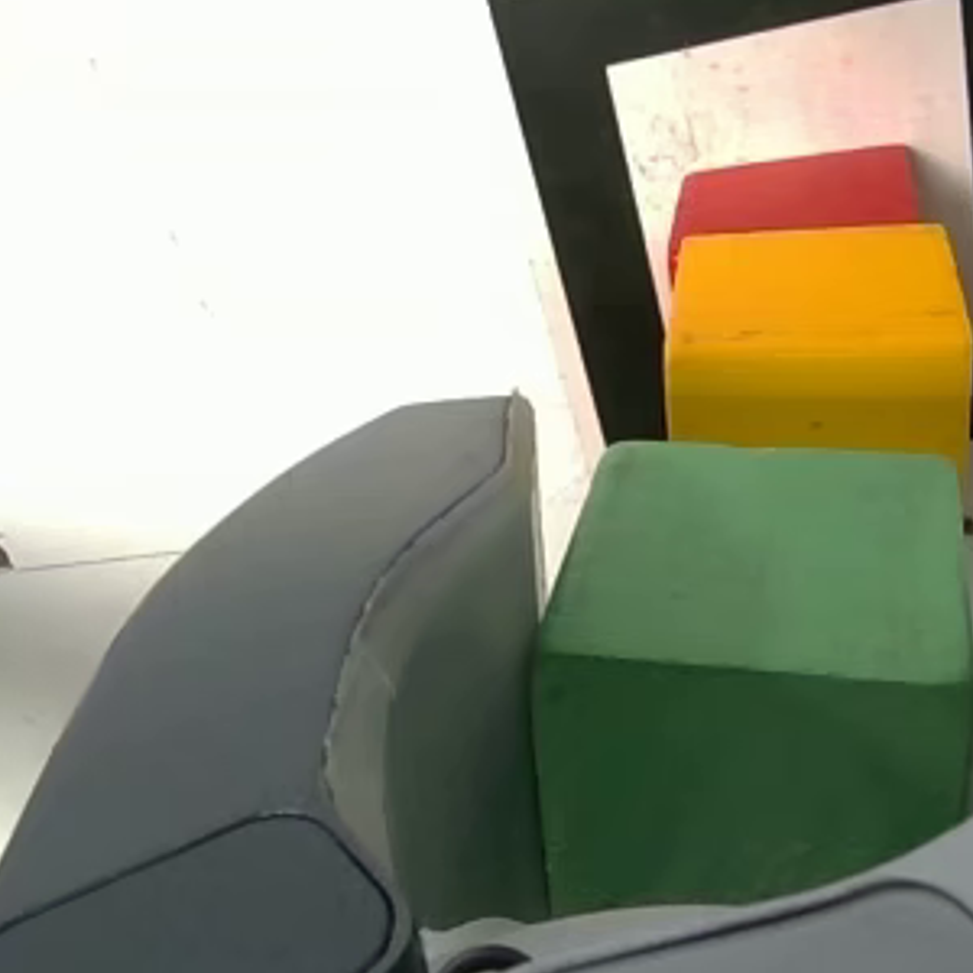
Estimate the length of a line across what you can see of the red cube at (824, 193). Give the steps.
True size ≈ 4.3 cm
Edge pixels: (672, 222), (920, 175)
Size in the image = √((920 - 672)² + (222 - 175)²) = 252 px
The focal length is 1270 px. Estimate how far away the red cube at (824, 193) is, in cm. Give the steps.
Depth = focal length · true size / size in the image = 1270 · 4.3 / 252 = 21.7 cm
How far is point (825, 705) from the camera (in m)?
0.109
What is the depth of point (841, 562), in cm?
11.9
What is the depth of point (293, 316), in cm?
26.9
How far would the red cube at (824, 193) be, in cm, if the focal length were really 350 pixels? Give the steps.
Depth = focal length · true size / size in the image = 350 · 4.3 / 252 = 6.0 cm
